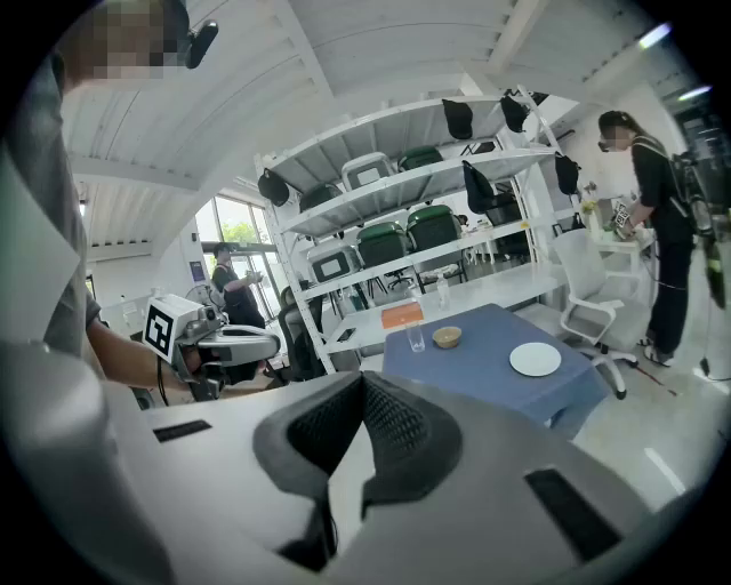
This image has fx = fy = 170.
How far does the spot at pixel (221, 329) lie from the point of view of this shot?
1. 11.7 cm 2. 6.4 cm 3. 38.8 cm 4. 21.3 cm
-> 4
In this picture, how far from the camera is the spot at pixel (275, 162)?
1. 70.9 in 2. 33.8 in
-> 2
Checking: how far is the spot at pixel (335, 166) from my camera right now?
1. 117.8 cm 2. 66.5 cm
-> 1
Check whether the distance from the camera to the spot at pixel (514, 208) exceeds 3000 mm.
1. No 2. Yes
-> 1
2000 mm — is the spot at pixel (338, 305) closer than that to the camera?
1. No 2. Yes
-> 2
